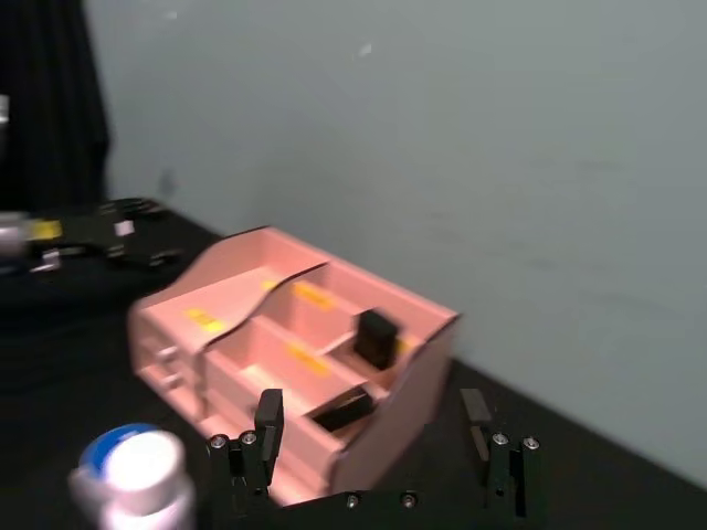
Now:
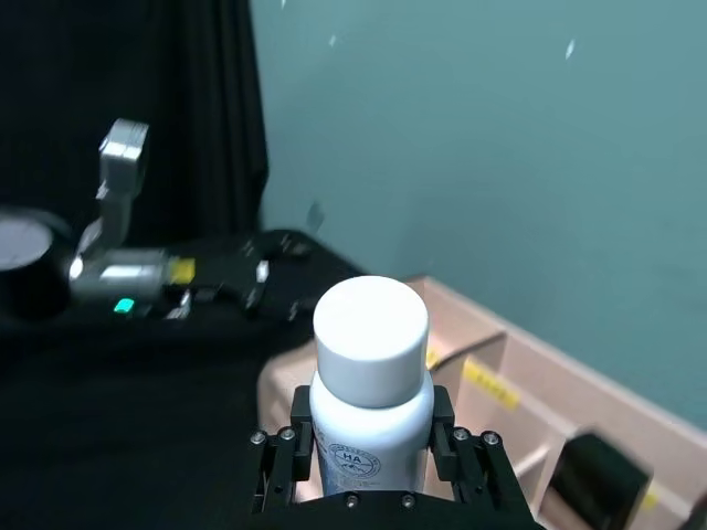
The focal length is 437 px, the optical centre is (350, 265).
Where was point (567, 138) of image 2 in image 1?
[368, 117]
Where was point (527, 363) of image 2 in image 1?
[342, 282]
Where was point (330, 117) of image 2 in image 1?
[175, 89]
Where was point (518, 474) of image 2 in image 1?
[330, 348]
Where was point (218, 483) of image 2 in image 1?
[100, 405]
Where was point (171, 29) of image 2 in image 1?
out of view
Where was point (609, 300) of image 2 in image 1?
[402, 238]
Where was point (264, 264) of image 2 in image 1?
[127, 223]
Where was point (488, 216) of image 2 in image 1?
[318, 179]
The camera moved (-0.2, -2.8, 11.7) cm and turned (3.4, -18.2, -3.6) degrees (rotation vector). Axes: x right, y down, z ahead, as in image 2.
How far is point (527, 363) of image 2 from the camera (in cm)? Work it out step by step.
Same point in image 1: (342, 282)
Lens distortion: small
Without the rotation = (342, 282) rotated by (-3.4, 18.2, 3.6) degrees = (483, 314)
Parallax in y = 314 - 363 = -49 px
Pixels from centre = 314 - 265 = 49 px
Depth = (focal length · move down - pixels from centre · move ahead) / parallax = (437 · (-2.8) - 49 · 11.7) / (-49) = (-1223.6 - 573.3) / (-49) = -1796.9 / (-49) = 36.7 cm
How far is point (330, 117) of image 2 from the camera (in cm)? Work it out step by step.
Same point in image 1: (175, 89)
Lens distortion: small
Without the rotation = (175, 89) rotated by (-3.4, 18.2, 3.6) degrees = (334, 123)
Parallax in y = 123 - 117 = 6 px, too small to triangulate
Estimated depth ≈ 79.2 cm
